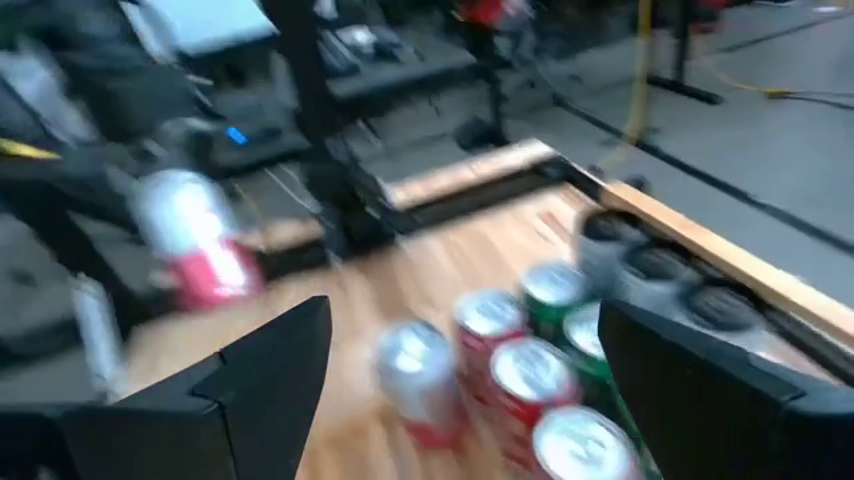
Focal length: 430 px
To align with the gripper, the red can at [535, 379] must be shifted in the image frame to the left.
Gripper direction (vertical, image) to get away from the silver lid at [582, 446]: up.
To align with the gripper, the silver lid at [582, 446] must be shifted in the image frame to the left.
